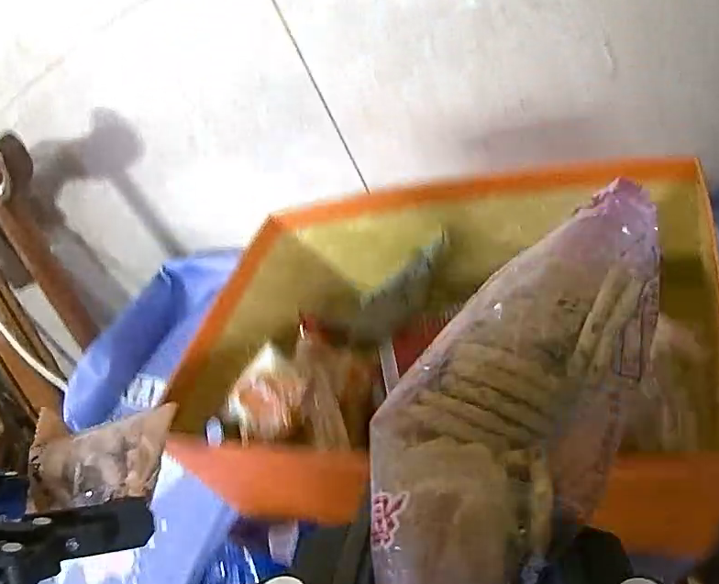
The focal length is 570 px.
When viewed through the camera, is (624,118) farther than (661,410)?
Yes

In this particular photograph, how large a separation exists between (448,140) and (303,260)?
0.156 metres

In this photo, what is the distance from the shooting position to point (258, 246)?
1.457 ft

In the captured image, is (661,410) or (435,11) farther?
(435,11)

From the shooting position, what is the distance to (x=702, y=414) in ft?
0.873

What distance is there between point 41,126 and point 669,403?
27.76 inches

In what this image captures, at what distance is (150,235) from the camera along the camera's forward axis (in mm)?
681

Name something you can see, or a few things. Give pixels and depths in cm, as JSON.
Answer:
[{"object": "wooden chair", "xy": [21, 233], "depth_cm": 50.9}]

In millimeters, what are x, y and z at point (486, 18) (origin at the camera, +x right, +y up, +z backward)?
(81, 193, -356)

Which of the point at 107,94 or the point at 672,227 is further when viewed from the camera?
the point at 107,94

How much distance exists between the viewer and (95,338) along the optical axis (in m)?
0.580

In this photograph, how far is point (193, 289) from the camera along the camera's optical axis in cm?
65.6

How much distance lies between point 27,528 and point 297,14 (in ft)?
1.269

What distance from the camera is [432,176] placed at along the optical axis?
1.563 ft

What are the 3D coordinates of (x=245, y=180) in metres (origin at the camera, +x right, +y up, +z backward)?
(-0.117, 0.113, -0.556)

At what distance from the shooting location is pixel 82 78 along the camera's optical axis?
520 millimetres

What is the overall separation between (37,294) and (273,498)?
0.799 meters

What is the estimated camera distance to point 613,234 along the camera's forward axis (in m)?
0.096
